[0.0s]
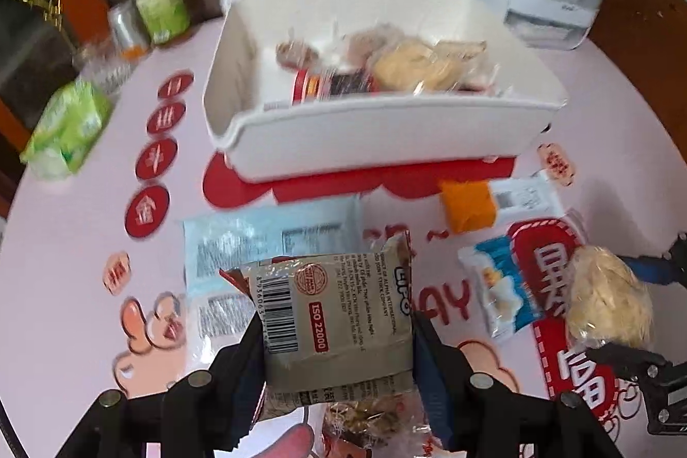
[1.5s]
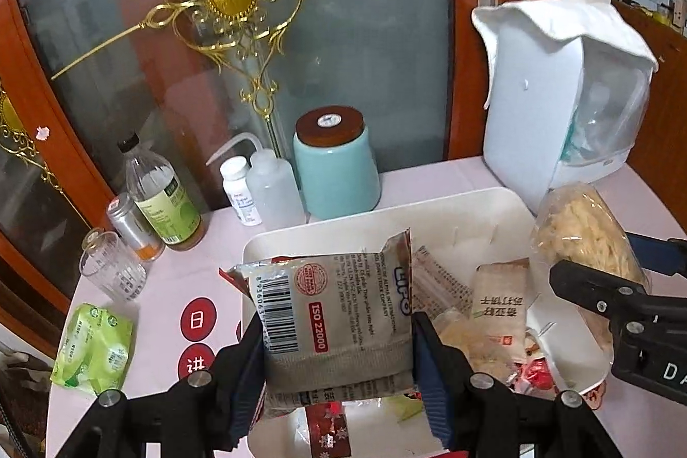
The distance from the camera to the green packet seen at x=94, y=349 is 31.2cm.
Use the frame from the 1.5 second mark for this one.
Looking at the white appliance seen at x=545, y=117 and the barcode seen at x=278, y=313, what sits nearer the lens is the barcode.
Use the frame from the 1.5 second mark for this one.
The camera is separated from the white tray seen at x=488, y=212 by 35.5cm.
